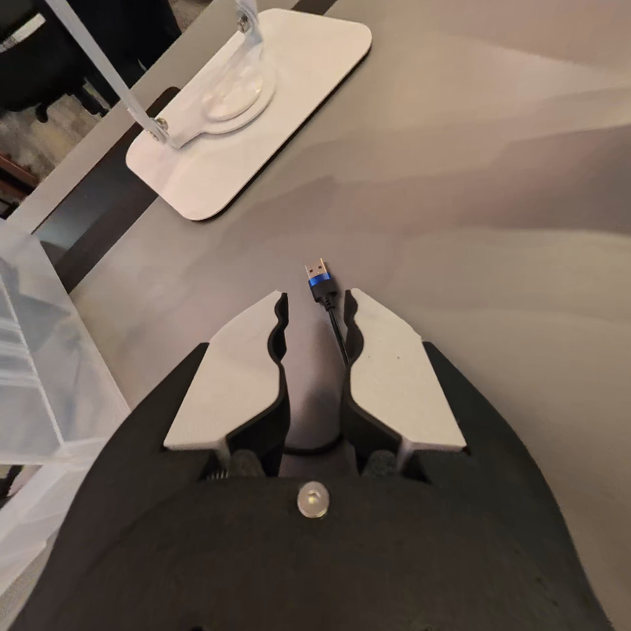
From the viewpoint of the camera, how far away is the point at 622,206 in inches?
5.35

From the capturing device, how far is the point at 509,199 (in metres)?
0.154

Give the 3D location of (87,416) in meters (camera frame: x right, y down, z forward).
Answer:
(-0.131, 0.058, 0.153)

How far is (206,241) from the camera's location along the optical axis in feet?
0.694

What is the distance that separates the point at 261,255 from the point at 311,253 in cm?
3.8

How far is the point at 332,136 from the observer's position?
207mm

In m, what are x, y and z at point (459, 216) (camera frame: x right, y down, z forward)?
(0.087, -0.059, 0.159)

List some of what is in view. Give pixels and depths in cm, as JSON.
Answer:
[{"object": "blue-ringed plug", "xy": [320, 277], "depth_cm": 16.3}, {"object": "grey table", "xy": [478, 307], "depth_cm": 14.1}]

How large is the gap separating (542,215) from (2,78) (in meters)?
1.825

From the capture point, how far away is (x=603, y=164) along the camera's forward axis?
0.474 ft

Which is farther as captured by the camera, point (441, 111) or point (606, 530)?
point (441, 111)

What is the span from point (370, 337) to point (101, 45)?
1379mm

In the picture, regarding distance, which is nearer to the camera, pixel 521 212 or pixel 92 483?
pixel 92 483

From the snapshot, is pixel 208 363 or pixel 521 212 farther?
pixel 521 212

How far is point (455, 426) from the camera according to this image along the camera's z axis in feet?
0.215

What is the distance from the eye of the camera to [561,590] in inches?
1.65

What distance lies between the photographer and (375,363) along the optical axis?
83 mm

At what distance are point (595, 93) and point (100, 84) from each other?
1.561 m
